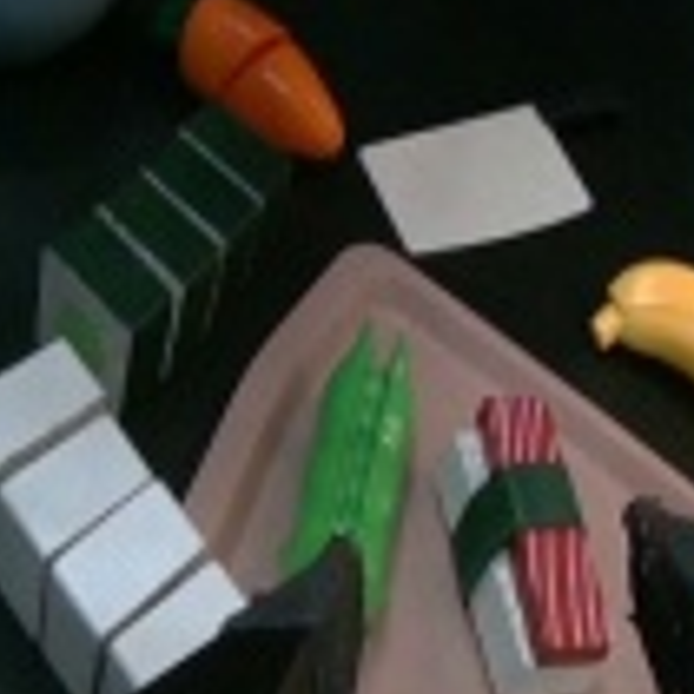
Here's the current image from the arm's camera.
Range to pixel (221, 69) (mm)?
423 millimeters

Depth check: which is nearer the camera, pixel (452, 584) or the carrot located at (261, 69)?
pixel (452, 584)

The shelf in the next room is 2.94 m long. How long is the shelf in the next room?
The shelf in the next room is 2.94 m long.

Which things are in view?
Toy carrot, green pod, sushi-like piece, sliced blocks, yellow banana-like piece, toy cleaver, tray, gripper fingers

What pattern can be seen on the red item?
White stripes

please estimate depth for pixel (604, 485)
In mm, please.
395 millimeters

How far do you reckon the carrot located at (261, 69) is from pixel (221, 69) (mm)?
16 millimeters

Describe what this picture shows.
Toy food pieces lie on and around a pinkish tray on a dark surface, with dark gripper fingers reaching in from the bottom and right.

